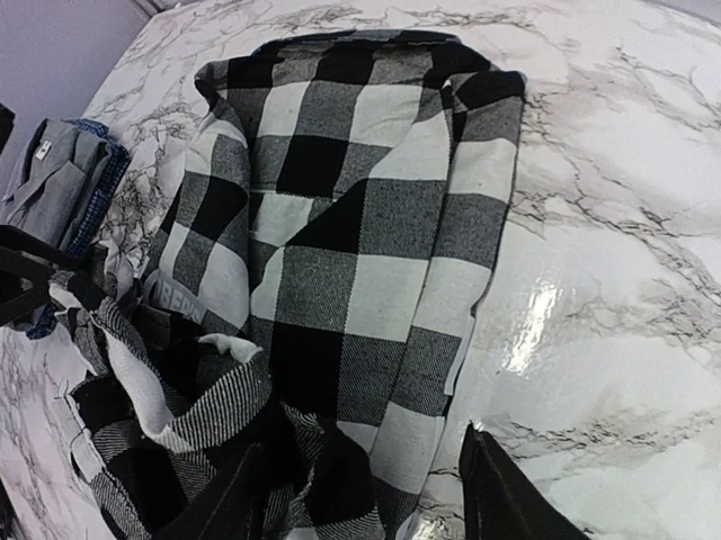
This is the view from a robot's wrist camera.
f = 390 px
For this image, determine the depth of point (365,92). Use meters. 0.220
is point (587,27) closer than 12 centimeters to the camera no
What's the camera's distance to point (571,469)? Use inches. 5.4
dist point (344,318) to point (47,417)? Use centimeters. 34.6
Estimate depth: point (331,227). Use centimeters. 19.0
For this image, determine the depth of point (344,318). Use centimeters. 17.2
